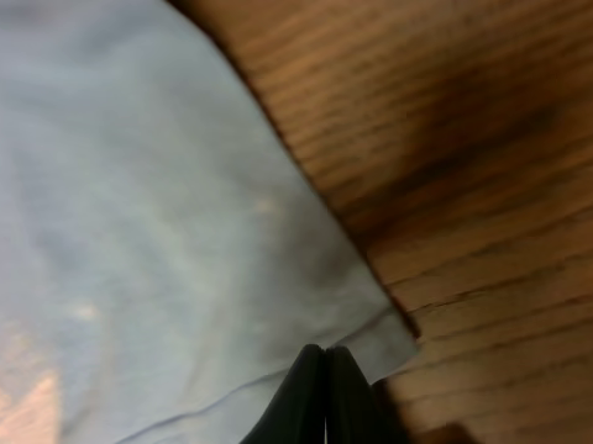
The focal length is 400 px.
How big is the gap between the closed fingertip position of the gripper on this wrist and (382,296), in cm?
3.2

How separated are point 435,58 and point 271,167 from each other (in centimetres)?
5.2

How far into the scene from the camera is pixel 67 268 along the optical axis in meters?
0.15

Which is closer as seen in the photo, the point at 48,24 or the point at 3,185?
the point at 48,24

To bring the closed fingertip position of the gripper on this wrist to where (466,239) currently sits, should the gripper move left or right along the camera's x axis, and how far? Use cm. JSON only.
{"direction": "right", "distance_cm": 3.9}

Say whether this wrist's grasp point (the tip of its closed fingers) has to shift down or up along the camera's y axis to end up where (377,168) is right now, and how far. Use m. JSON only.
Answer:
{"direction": "up", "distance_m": 0.049}

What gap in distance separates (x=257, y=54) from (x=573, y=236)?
0.09 m

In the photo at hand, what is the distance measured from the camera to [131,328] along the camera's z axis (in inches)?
5.99

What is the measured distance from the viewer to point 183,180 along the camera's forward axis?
0.414 feet

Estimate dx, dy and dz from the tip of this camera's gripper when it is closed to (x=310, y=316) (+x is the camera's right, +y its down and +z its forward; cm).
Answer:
(-0.2, -0.5, 3.2)

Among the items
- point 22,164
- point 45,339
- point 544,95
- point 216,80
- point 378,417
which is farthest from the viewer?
point 45,339

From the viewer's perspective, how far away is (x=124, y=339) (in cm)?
15.5

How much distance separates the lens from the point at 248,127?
114 mm

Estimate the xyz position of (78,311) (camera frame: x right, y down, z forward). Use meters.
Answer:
(-0.082, 0.034, 0.158)

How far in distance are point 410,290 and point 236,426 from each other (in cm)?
8.8

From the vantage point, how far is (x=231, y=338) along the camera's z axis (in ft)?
0.46

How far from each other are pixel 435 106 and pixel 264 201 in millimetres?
54

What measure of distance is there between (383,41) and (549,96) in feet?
0.14

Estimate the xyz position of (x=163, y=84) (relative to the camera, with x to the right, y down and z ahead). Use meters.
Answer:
(-0.038, -0.040, 0.118)

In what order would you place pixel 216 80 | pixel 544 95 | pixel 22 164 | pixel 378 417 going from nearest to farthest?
pixel 378 417
pixel 544 95
pixel 216 80
pixel 22 164

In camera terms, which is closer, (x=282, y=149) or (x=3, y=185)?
(x=282, y=149)

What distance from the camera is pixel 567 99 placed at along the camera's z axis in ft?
0.29

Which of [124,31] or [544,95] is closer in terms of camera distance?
[544,95]

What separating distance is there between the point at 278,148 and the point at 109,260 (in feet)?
0.25

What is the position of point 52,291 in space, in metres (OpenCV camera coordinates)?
(-0.092, 0.027, 0.158)

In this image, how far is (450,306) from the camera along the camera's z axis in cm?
11.2

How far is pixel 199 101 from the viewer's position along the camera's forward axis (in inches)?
4.58
